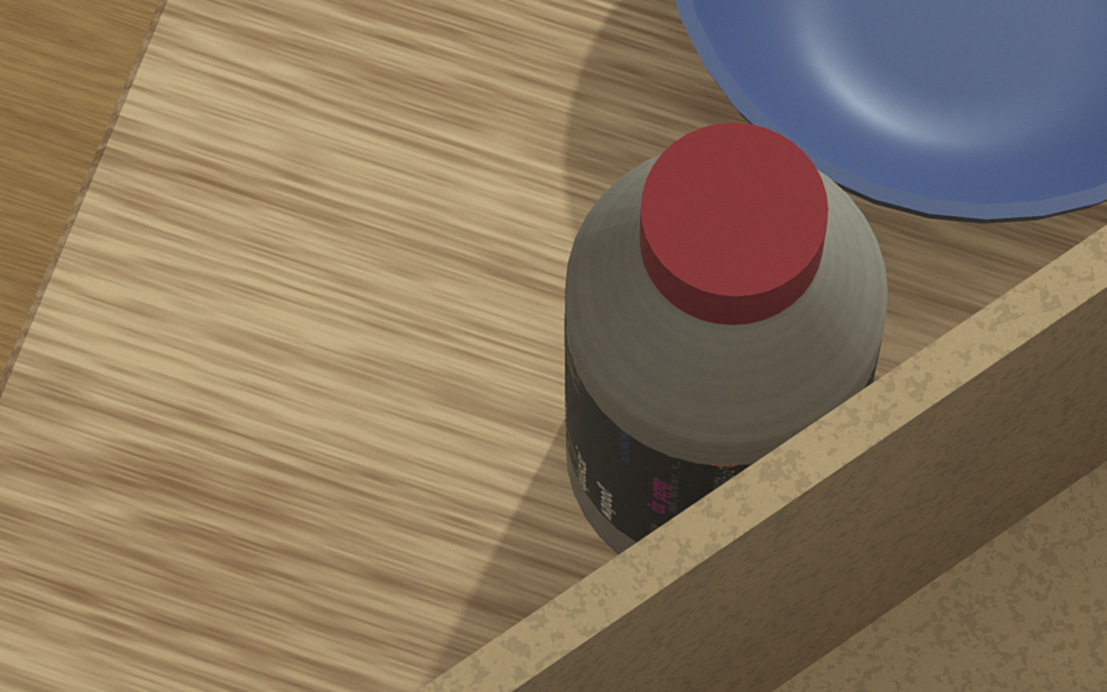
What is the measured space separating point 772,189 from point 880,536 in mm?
73

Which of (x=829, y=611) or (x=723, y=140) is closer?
(x=723, y=140)

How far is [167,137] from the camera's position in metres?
0.772

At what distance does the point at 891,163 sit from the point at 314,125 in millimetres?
112

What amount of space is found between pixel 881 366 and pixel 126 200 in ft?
0.485

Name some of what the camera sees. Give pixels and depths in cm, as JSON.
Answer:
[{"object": "bottle", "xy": [710, 322], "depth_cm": 64.5}]

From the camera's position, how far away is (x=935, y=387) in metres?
0.626

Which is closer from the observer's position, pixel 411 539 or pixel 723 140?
pixel 723 140

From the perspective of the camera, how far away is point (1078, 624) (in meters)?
0.734

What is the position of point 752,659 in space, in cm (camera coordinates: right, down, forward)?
(3.5, 5.5, 69.6)

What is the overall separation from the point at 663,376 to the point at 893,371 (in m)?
0.047

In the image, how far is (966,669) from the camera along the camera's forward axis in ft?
2.397

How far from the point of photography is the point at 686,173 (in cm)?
64.1

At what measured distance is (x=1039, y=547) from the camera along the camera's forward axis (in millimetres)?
739

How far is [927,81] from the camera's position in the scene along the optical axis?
0.771m

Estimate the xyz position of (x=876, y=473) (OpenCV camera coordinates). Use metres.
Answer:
(0.052, 0.020, 0.639)

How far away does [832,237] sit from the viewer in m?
0.658
